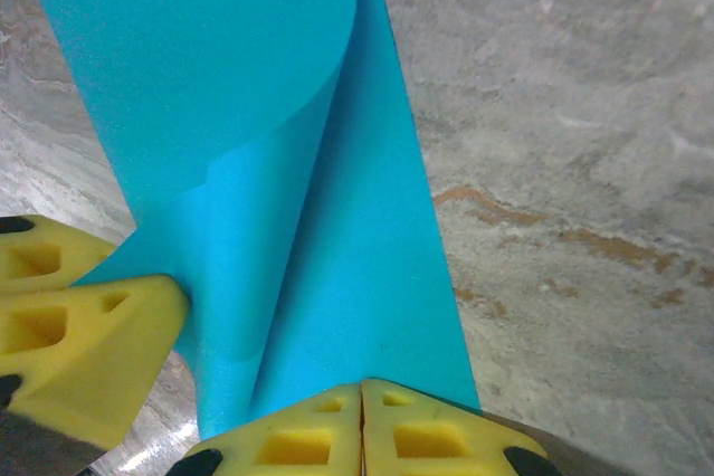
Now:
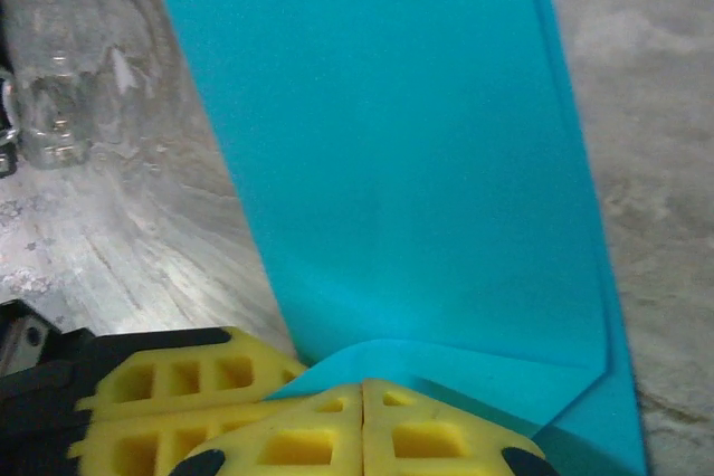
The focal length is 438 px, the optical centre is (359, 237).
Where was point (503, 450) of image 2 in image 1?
on the gripper
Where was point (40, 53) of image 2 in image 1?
out of view
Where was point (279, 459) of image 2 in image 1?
on the gripper
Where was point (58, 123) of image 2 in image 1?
out of view
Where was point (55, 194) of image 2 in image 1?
out of view
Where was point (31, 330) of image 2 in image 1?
out of view
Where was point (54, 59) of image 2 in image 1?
out of view
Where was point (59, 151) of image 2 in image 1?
out of view
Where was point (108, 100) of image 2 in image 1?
out of view
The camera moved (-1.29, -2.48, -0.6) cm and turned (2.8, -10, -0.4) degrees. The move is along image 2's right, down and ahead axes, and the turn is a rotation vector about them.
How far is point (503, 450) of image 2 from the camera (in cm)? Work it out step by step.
Match in image 1: it moves with the camera, so can't triangulate
Depth by eye ~ 6.2 cm
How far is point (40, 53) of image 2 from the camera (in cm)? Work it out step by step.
Match in image 1: out of view, so can't triangulate
Depth by eye ~ 27.2 cm
